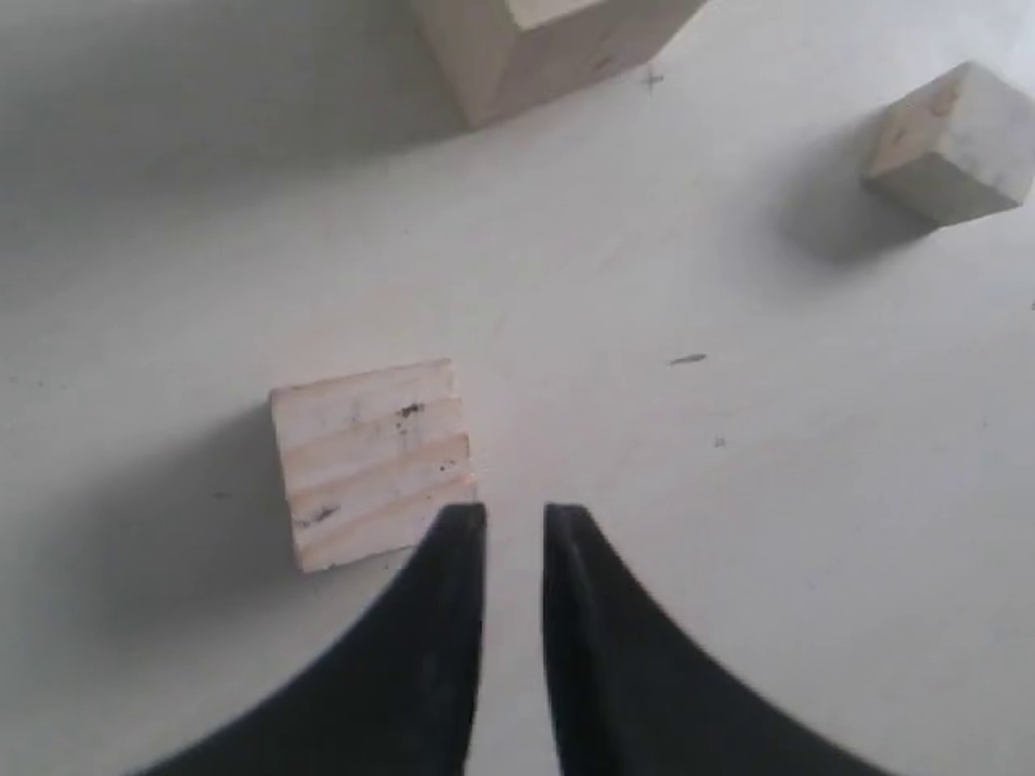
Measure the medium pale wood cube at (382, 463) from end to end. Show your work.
Physical size ≈ 4.9 cm
Endpoints: (285, 481), (469, 449)
Size in pixels = √((469 - 285)² + (481 - 449)²) = 187 px
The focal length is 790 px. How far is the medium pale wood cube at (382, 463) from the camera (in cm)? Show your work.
Depth = focal length · physical size / size in pixels = 790 · 4.9 / 187 = 20.7 cm
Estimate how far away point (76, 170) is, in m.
0.25
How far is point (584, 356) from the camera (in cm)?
27.7
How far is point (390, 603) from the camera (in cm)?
8.6
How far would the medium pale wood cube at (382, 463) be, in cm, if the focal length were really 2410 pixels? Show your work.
Depth = focal length · physical size / size in pixels = 2410 · 4.9 / 187 = 63.1 cm
